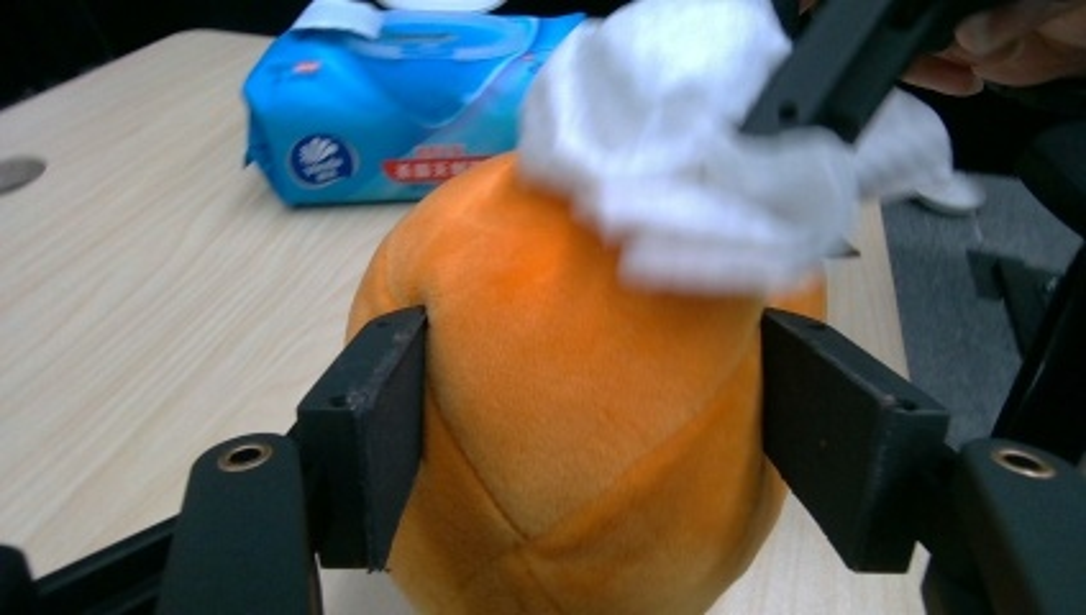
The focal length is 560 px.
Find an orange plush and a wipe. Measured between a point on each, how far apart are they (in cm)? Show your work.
Orange plush: at (592, 506), depth ≈ 8.2 cm
Wipe: at (721, 206), depth ≈ 8.1 cm
Difference in the image plane ≈ 4.8 cm
Depth difference = 8.2 − 8.1 = 0.1 cm
Total distance = √(difference in the image plane² + depth difference²) = √(4.8² + 0.1²) = 4.8 cm
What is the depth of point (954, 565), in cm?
6.3
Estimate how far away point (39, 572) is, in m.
0.18
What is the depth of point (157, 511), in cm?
19.3
